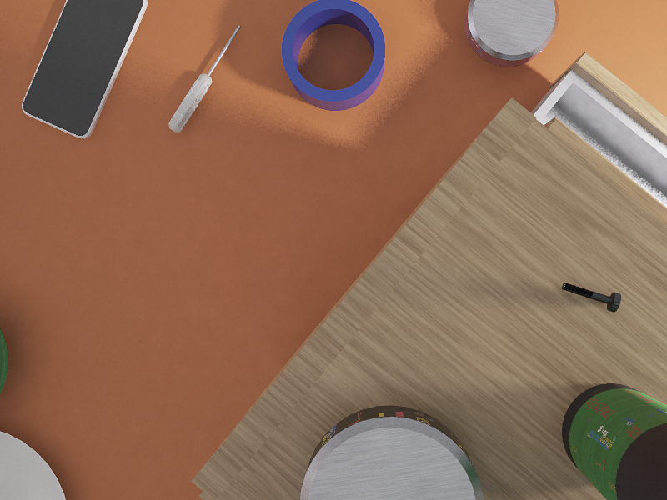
| pixel [370, 381] to the screwdriver near [196, 94] straight line | 46 cm |
| deeper object, the bolt near [593, 295] vs the screwdriver near [196, 94] | the screwdriver |
| camera-to-pixel [42, 480] distance | 77 cm |
| pixel [34, 172] distance to camera | 79 cm |
